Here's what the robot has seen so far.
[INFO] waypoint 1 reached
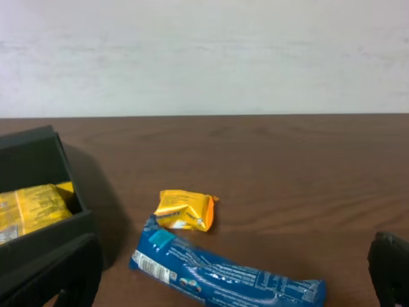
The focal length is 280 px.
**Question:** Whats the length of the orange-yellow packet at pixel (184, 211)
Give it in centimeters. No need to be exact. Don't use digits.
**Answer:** Six centimetres.

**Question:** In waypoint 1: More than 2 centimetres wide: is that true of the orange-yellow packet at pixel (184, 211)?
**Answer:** Yes.

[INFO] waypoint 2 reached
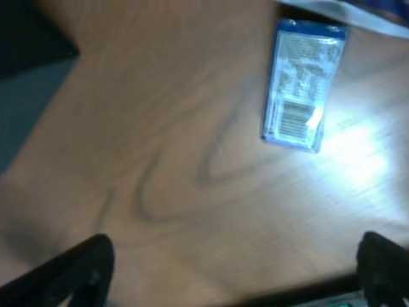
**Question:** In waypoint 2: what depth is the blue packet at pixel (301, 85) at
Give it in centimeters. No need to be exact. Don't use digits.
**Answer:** Sixteen centimetres.

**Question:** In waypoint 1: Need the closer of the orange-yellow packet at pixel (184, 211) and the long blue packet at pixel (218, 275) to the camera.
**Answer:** The long blue packet.

